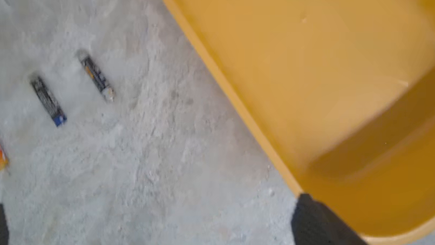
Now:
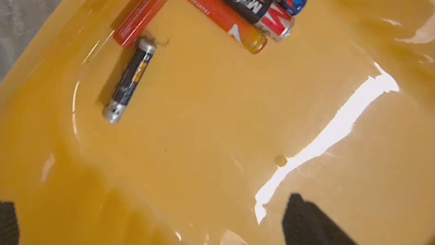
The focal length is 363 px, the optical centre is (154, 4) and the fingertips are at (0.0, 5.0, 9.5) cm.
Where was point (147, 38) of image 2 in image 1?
out of view
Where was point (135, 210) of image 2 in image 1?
[204, 33]
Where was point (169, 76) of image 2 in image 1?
out of view
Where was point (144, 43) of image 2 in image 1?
out of view
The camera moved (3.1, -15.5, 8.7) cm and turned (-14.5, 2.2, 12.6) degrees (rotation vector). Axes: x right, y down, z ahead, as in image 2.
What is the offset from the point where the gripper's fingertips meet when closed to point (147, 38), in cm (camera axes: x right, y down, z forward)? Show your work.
Match in image 1: out of view, so can't triangulate
Depth ≈ 17.3 cm
Right of the camera = (x − centre x) × depth / focal length = (147 − 154) × 17.3 / 363 = -0.3 cm
Down from the camera = (y − centre y) × depth / focal length = (38 − 4) × 17.3 / 363 = 1.6 cm
From the fingertips = (right, down, depth) − fingertips = (-0.3, 1.6, 17.3) − (0.0, 5.0, 9.5) = (-0.3, -3.4, 7.8) cm
Would closing now pinch that exact spot? no
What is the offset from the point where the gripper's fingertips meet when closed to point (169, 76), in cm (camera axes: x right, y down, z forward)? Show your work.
Match in image 1: out of view, so can't triangulate
Depth ≈ 17.8 cm
Right of the camera ≈ 0.8 cm
Down from the camera ≈ 3.3 cm
From the fingertips = (right, down, depth) − fingertips = (0.8, 3.3, 17.8) − (0.0, 5.0, 9.5) = (0.8, -1.7, 8.3) cm
Would closing now pinch that exact spot? no
